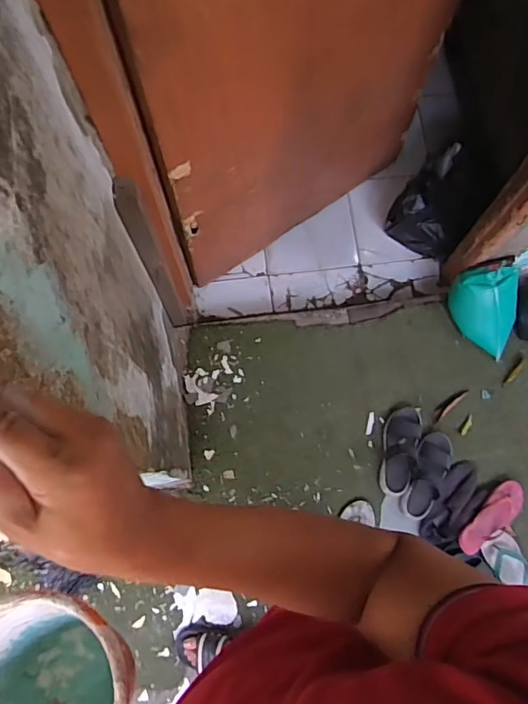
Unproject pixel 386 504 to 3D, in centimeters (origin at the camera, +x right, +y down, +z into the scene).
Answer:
(34.5, 42.7, 140.2)

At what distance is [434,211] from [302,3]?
93.8 cm

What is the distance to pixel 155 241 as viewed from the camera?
1.101 metres

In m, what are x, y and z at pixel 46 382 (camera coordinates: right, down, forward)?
(-0.206, 0.030, 0.503)

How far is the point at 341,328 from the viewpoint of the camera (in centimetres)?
151.1

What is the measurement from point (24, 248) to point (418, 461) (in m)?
1.177

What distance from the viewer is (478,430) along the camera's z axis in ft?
4.913

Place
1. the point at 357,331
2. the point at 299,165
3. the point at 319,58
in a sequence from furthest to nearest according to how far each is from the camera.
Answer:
the point at 357,331, the point at 299,165, the point at 319,58

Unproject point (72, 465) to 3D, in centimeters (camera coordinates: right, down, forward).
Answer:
(-9.7, 5.8, 26.3)

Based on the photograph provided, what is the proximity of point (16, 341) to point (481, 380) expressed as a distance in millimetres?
1347

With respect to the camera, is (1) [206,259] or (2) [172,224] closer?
(2) [172,224]

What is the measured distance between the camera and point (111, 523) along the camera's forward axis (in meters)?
0.282

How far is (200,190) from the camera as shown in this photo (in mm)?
1184

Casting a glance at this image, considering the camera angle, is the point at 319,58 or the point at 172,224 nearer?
the point at 319,58

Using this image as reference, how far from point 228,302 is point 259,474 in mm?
551

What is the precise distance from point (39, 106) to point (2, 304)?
0.296 m

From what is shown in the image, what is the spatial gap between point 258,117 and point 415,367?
81.0 cm

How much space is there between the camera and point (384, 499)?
1.405m

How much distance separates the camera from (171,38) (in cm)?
80.7

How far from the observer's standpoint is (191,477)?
1.427m

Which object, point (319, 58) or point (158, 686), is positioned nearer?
point (319, 58)

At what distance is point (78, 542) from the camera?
0.914ft

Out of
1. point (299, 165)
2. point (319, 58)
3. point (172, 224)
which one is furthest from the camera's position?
point (299, 165)
